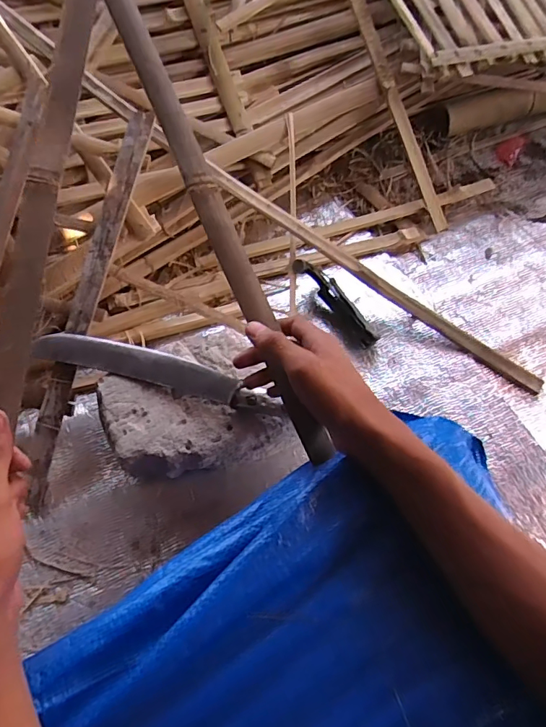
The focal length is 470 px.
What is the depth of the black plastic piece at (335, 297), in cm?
66.8
